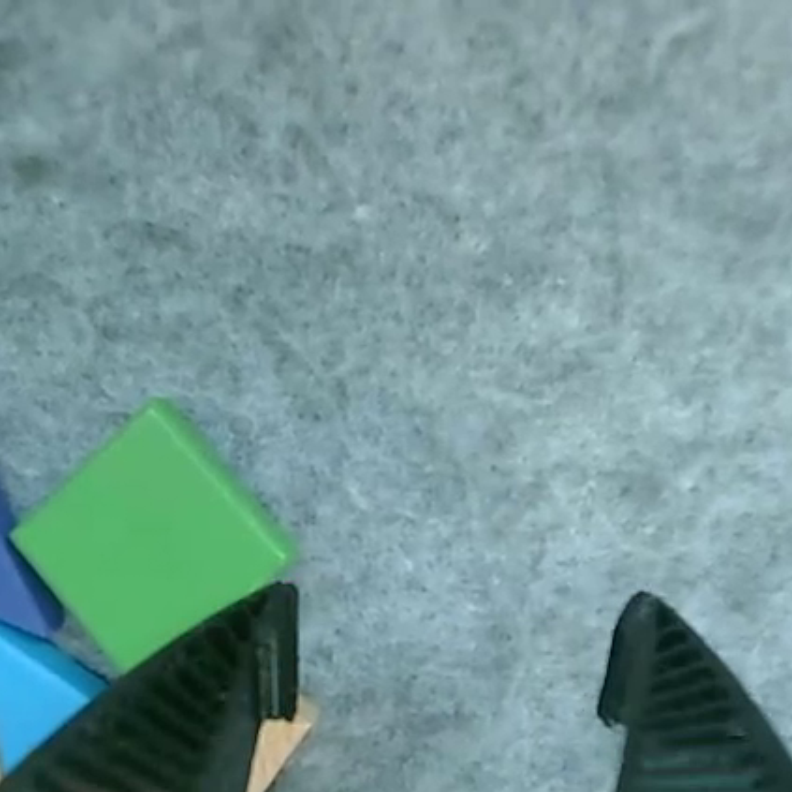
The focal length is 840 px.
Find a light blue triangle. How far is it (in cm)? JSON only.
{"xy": [36, 684], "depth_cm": 14.8}
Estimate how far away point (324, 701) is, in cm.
15.4
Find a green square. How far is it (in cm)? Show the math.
Position in the image: (152, 542)
Endpoints: (72, 611), (231, 474)
Apparent span = sqrt((231 - 72)^2 + (611 - 474)^2) = 210 px
True span ≈ 3.5 cm
Distance = focal length * true span / apparent span = 840 * 3.5 / 210 = 14.0 cm
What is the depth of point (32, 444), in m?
0.148
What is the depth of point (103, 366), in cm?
14.4
